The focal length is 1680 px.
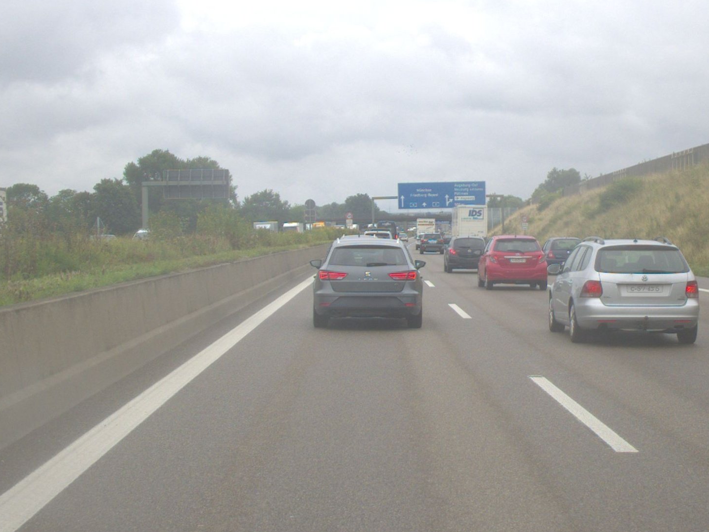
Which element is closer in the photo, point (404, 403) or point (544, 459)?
point (544, 459)

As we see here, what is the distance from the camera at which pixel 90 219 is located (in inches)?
999

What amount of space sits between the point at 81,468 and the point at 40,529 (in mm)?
2160

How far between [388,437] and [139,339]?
602cm

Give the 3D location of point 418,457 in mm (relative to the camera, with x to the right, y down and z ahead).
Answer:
(432, 1281, 11260)

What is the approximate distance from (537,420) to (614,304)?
7955 millimetres

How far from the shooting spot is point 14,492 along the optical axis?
9.78 metres

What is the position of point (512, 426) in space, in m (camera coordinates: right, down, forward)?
(1.27, 1.28, 13.43)

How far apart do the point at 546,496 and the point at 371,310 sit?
14595mm

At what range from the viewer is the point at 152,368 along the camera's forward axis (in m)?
18.2

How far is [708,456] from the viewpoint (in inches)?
451

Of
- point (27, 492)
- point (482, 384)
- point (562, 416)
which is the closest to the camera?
point (27, 492)

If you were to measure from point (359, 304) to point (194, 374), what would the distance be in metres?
6.90

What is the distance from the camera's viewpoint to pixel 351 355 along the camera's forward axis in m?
20.6

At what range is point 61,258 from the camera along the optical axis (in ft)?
76.3

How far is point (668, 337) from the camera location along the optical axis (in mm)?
21239

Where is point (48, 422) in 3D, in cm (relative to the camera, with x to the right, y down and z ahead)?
(-229, 116, 1260)

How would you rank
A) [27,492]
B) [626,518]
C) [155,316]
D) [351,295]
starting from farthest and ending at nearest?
[351,295] > [155,316] > [27,492] > [626,518]

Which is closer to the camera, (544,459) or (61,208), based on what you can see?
(544,459)

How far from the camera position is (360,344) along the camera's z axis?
74.6 ft

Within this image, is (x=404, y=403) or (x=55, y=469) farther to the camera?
(x=404, y=403)

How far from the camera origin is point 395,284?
80.5ft

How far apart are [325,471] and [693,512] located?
246 centimetres
